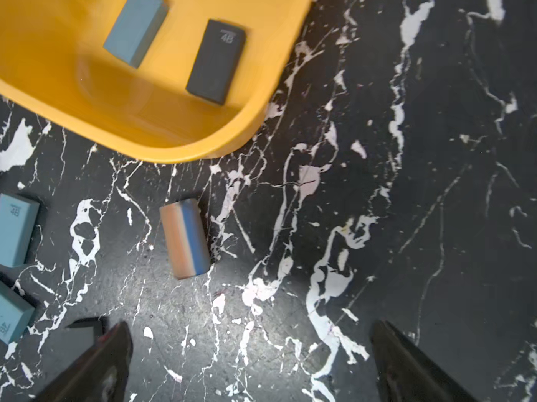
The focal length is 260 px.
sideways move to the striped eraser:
0.042 meters left
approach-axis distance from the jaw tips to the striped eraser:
0.065 meters
